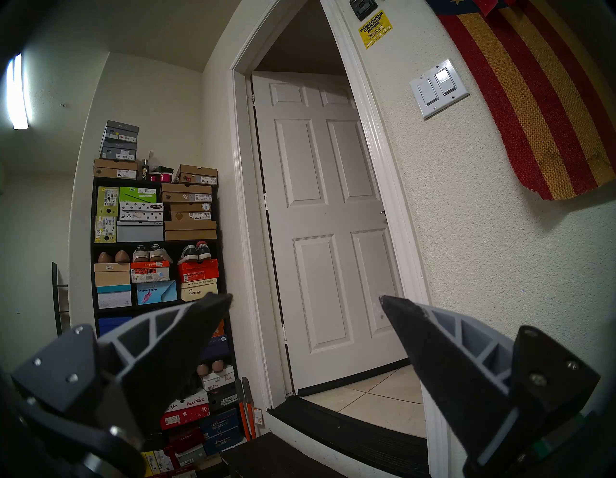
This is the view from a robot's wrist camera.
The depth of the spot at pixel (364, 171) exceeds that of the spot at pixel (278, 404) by 39.5 centimetres.
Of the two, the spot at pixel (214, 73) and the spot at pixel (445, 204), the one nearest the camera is the spot at pixel (445, 204).
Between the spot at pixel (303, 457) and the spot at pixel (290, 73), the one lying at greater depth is the spot at pixel (290, 73).
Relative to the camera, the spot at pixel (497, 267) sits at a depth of 40.9 centimetres.
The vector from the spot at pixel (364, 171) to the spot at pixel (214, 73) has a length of 148.8 centimetres.
